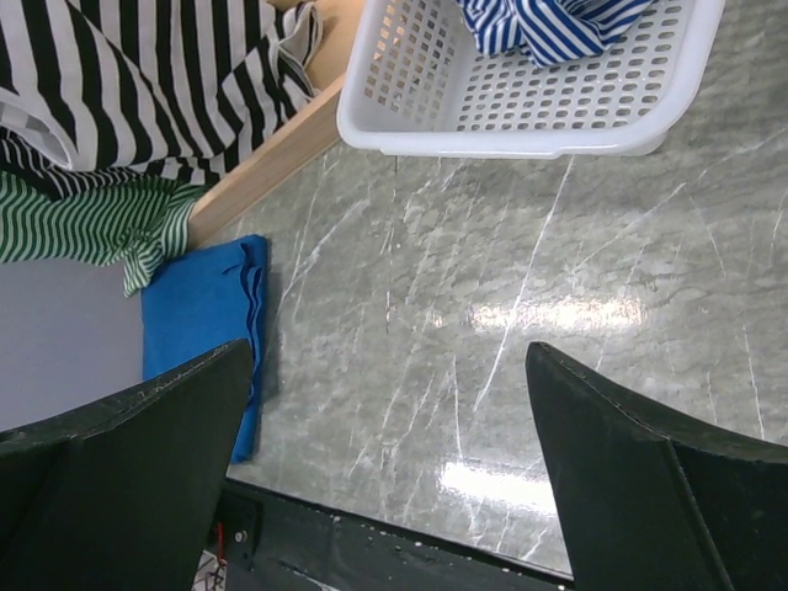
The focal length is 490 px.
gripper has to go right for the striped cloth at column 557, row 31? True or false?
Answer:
true
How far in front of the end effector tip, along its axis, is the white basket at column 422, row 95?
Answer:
33.2 cm
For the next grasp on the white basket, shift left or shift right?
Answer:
right
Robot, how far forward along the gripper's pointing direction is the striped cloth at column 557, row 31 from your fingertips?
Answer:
28.3 cm
